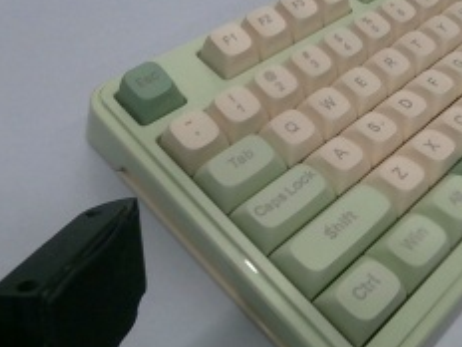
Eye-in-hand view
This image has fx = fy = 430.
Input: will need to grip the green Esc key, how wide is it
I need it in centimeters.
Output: 1.8 centimeters
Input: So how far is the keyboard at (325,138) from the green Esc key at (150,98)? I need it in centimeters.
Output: 6.3 centimeters
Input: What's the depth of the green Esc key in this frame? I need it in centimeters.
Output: 15.0 centimeters
